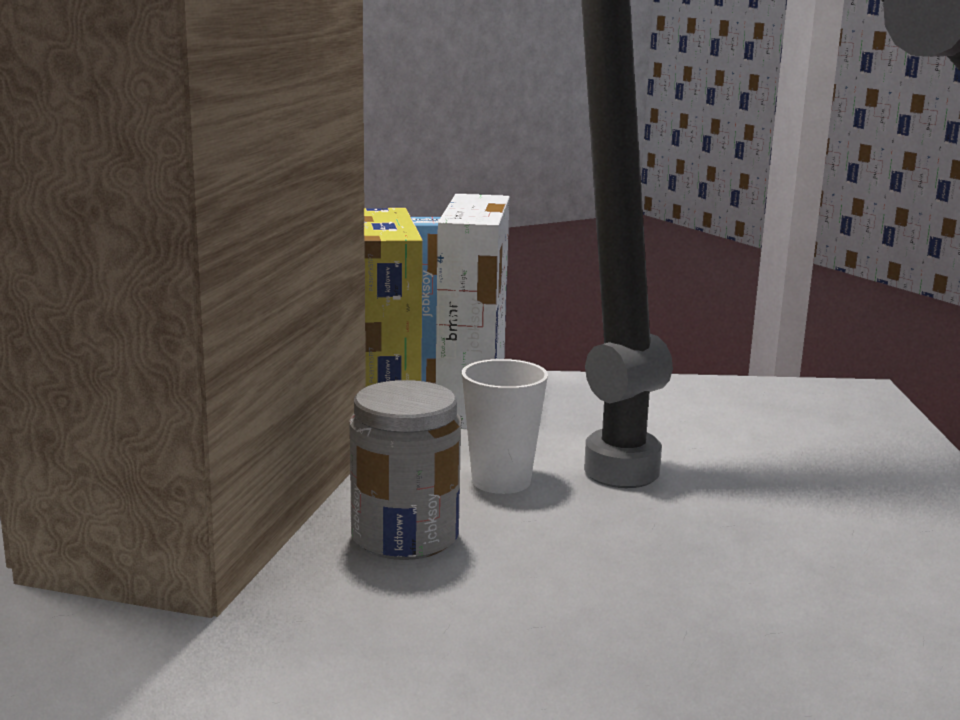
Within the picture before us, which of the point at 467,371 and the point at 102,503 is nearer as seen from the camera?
the point at 102,503

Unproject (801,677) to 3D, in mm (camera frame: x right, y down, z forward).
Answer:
(216, 213, 785)

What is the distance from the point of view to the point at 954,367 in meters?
3.463

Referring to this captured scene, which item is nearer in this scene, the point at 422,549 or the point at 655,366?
the point at 422,549

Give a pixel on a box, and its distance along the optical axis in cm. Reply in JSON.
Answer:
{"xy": [470, 287], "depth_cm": 114.4}

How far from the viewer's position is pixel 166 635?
815 millimetres

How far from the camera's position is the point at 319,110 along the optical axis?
92.1 centimetres

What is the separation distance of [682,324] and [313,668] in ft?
10.336

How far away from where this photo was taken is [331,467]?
1.031m

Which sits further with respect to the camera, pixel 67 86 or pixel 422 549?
pixel 422 549

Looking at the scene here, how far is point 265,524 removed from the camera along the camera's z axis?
904 millimetres

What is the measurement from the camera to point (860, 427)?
1223 mm

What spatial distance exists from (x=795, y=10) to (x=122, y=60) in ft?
5.861

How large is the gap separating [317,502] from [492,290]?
279 mm

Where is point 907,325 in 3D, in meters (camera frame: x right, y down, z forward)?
(1.416, -0.114, 3.871)

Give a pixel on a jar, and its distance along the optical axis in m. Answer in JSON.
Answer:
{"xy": [405, 469], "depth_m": 0.895}

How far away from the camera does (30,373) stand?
2.670ft

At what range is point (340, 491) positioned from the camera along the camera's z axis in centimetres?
104.4

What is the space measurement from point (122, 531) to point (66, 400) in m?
0.102
